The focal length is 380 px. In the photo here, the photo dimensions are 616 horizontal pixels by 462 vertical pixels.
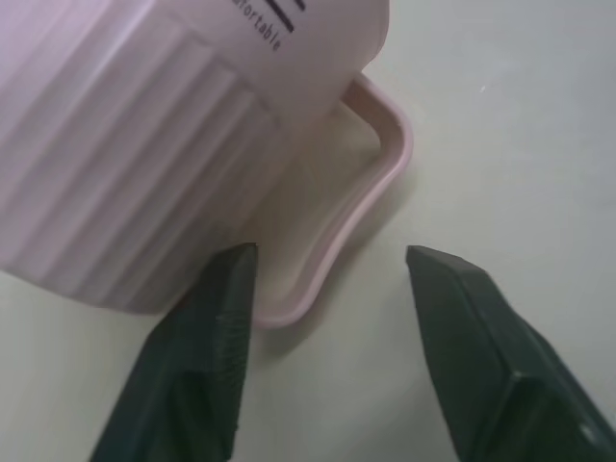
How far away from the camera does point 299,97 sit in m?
0.080

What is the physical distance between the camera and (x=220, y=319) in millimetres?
68

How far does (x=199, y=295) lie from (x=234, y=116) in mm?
35

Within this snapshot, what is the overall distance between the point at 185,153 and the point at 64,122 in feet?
0.064

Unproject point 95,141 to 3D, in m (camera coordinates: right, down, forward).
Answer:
(-0.036, -0.015, 0.064)

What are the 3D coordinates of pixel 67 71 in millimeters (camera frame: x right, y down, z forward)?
(-39, -26, 61)

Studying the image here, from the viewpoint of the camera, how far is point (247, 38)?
67mm

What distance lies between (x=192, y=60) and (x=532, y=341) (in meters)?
0.075

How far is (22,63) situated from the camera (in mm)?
61

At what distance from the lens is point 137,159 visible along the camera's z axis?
0.066 meters

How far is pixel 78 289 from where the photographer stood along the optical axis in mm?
71

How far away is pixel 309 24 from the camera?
74mm

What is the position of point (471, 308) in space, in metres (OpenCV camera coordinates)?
(0.029, 0.014, 0.068)

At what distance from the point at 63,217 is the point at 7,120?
1.8cm

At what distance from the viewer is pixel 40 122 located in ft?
0.204

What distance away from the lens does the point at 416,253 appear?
0.099m

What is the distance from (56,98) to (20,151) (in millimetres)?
11
